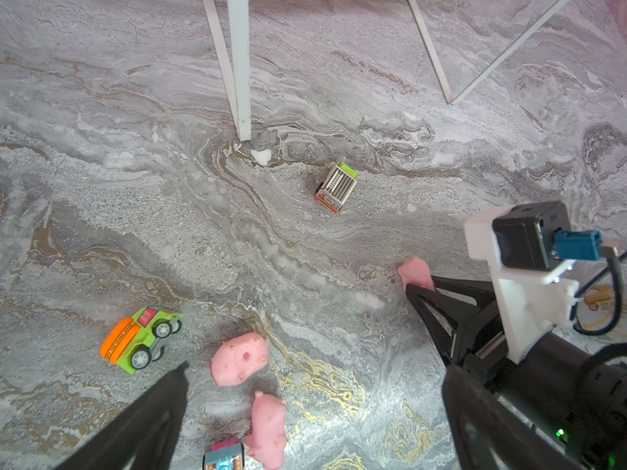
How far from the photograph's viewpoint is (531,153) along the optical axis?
0.38 meters

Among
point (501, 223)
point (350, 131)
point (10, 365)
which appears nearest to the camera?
point (501, 223)

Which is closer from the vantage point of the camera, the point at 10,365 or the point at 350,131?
the point at 10,365

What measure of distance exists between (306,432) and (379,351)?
0.311 feet

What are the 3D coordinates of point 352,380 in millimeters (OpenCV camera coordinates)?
(37, 130, 252)

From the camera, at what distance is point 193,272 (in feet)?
0.78

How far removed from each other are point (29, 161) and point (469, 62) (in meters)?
0.53

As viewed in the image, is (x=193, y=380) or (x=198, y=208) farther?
(x=198, y=208)

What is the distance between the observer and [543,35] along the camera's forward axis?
442 mm

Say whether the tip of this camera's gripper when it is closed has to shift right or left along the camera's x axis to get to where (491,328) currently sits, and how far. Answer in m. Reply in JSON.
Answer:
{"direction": "right", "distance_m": 0.132}

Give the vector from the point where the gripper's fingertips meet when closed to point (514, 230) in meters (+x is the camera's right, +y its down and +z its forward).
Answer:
(0.115, -0.052, 0.055)

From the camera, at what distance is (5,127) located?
0.23 metres

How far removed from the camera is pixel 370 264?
281 mm

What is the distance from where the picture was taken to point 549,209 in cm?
15.1

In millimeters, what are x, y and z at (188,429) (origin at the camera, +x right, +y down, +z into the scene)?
(-101, 147, 215)

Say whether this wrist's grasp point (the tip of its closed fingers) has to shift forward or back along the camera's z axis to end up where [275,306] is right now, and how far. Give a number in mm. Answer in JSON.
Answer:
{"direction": "forward", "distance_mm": 154}

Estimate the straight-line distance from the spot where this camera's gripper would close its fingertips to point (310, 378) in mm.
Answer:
165

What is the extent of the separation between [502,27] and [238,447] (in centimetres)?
62.9

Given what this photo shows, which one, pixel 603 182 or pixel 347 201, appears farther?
pixel 603 182

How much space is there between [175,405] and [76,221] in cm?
21.7

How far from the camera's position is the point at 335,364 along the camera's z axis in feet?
0.83

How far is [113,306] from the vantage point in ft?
0.72

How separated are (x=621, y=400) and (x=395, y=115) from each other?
0.30 metres

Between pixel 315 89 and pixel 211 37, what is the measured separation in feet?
0.41

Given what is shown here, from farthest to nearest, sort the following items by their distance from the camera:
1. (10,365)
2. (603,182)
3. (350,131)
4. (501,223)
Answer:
(603,182) → (350,131) → (10,365) → (501,223)

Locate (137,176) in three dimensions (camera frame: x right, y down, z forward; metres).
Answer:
(-0.163, -0.051, 0.244)

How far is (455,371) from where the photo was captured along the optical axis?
9.0cm
